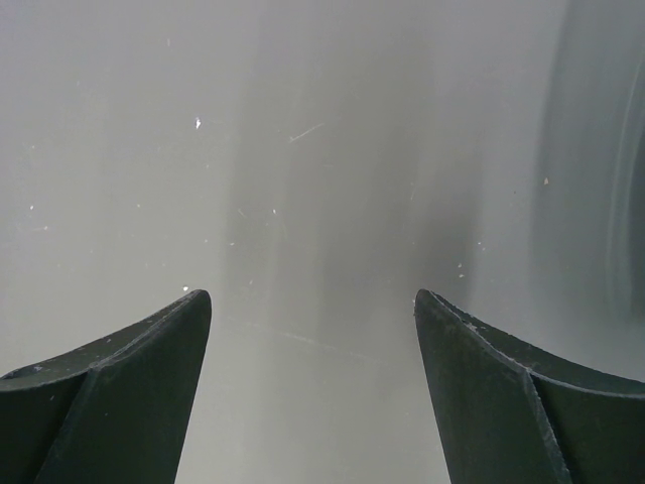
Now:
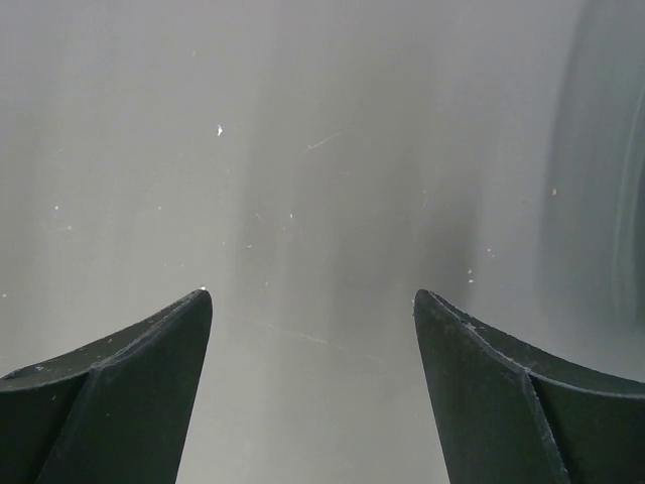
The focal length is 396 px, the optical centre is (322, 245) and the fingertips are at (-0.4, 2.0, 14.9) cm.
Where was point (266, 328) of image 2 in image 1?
[255, 328]
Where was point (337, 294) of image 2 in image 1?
[326, 293]
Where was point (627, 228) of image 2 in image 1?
[621, 219]
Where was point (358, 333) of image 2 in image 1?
[349, 333]
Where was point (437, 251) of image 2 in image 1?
[428, 247]
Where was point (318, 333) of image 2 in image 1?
[309, 333]
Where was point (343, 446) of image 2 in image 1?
[337, 448]
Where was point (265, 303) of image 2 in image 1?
[253, 302]
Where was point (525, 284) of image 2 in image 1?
[518, 279]
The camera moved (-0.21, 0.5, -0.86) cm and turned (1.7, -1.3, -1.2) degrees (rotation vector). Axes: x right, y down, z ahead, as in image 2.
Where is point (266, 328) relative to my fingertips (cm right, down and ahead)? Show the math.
Match in image 1: (255, 328)
Lens distortion: small
Corrected for the turn = (255, 328) rotated by (-1.7, 1.3, 1.2) degrees = (262, 339)
Shift in y = 339 - 328 = 11 px
Pixels from centre = 339 - 245 = 94 px
Depth = (focal length * move down - pixels from centre * move ahead) / shift = (396 * 0.5 - 94 * (-0.86)) / 11 = (198 - (-80.84)) / 11 = 278.84 / 11 = 25.3 cm
Right of the camera = (x - centre x) * depth / focal length = (266 - 322) * 25.3 / 396 = -3.6 cm
Down from the camera = (y - centre y) * depth / focal length = (328 - 245) * 25.3 / 396 = 5.3 cm
From the fingertips = (right, down, depth) - fingertips = (-3.6, 5.3, 25.3) - (-0.4, 2.0, 14.9) = (-3.2, 3.3, 10.4) cm
Between the fingers? no
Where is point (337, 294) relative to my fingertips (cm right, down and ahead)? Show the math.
Match in image 1: (326, 293)
Lens distortion: small
Corrected for the turn = (326, 293) rotated by (-1.7, 1.3, 1.2) degrees = (334, 305)
Shift in y = 305 - 294 = 11 px
Pixels from centre = 305 - 245 = 60 px
Depth = (focal length * move down - pixels from centre * move ahead) / shift = (396 * 0.5 - 60 * (-0.86)) / 11 = (198 - (-51.6)) / 11 = 249.6 / 11 = 22.7 cm
Right of the camera = (x - centre x) * depth / focal length = (337 - 322) * 22.7 / 396 = 0.9 cm
Down from the camera = (y - centre y) * depth / focal length = (294 - 245) * 22.7 / 396 = 2.8 cm
From the fingertips = (right, down, depth) - fingertips = (0.9, 2.8, 22.7) - (-0.4, 2.0, 14.9) = (1.3, 0.8, 7.8) cm
Between the fingers? no
